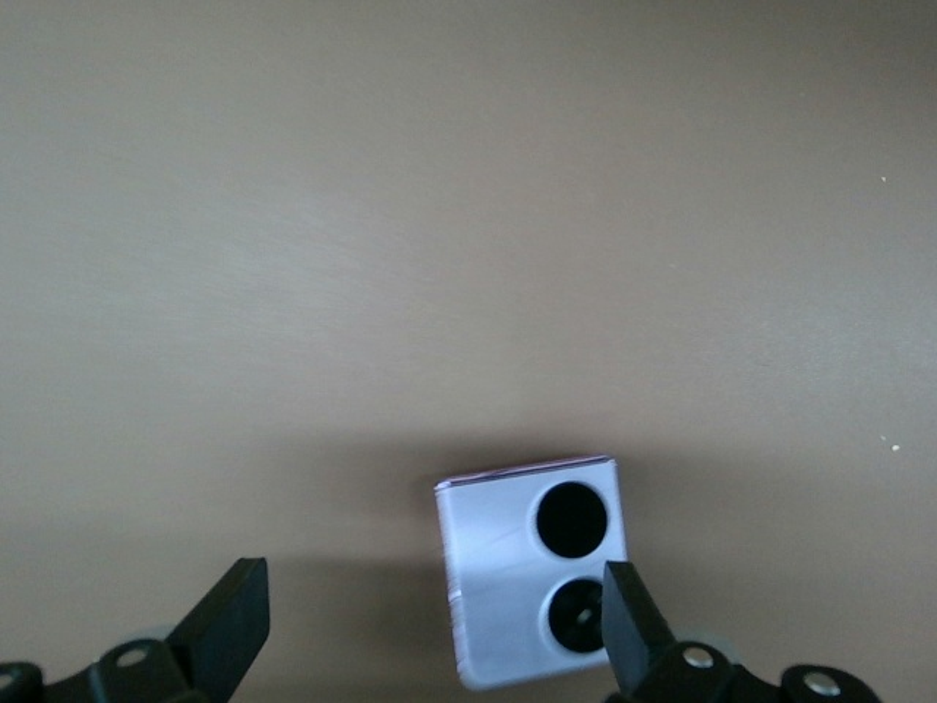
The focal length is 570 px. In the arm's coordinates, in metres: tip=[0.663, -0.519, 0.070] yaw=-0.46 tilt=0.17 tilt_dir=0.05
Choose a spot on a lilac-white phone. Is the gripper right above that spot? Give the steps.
Lilac-white phone: pixel (530, 568)
Spot straight below the gripper: (422, 502)
Gap right in the image ≈ 0.034 m
Gap up in the image ≈ -0.011 m
Image right, in the arm's axes = (cos(yaw), sin(yaw)) = (cos(-0.46), sin(-0.46)) = (0.896, -0.444)
Image up, in the arm's axes = (-sin(yaw), cos(yaw)) = (0.444, 0.896)
Move = gap right × image right + gap up × image up = 0.034 × (0.896, -0.444) + (-0.011) × (0.444, 0.896) = (0.026, -0.025) m
Goal = tip + move = (0.663, -0.519) + (0.026, -0.025) = (0.689, -0.544) m
Distance to move = √(0.026² + (-0.025)²) = 0.036 m
Lined up (within 0.02 m)? 0.036 ≥ 0.02, so no
